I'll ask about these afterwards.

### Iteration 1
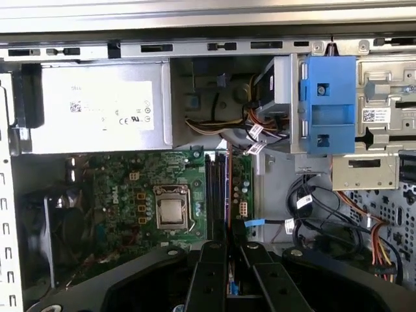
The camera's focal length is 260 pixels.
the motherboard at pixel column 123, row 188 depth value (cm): 37.3
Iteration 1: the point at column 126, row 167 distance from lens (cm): 37.8

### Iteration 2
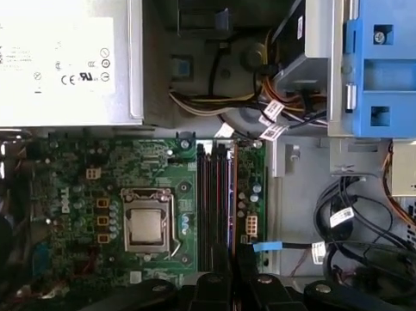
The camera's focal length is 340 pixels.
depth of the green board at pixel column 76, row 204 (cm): 33.7
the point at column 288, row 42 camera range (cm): 23.8
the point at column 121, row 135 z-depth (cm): 34.5

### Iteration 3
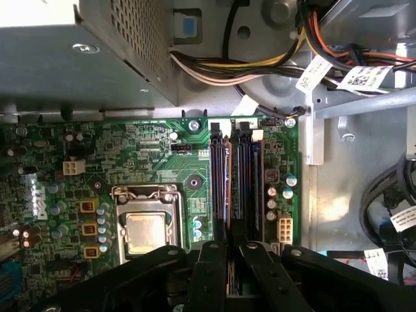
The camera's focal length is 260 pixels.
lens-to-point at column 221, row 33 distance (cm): 19.7
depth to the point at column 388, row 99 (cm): 11.0
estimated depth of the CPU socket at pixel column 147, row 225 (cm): 19.6
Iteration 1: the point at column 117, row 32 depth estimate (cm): 21.0
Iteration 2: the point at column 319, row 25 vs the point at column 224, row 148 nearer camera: point at column 319, row 25
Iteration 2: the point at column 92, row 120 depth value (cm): 19.7
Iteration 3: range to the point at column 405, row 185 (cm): 18.6
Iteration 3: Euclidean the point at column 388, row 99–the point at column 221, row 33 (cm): 13.1
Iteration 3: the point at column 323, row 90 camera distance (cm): 19.6
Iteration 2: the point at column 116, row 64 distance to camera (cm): 19.5
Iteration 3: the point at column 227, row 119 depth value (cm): 18.0
